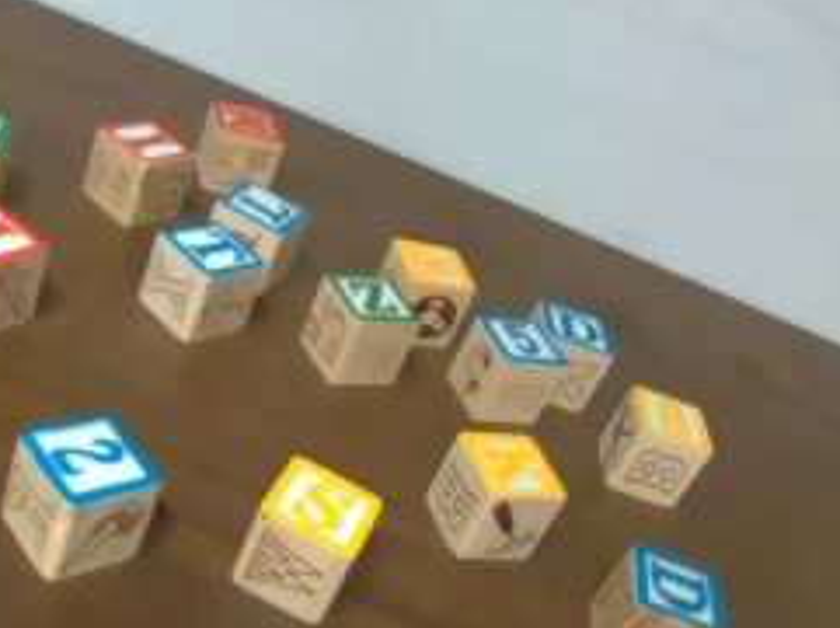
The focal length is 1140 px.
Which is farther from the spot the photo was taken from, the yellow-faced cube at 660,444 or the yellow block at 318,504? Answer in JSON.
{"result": "yellow-faced cube"}

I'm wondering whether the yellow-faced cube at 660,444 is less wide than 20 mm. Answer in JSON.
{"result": false}

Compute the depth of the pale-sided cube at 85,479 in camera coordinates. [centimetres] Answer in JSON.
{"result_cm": 29.6}

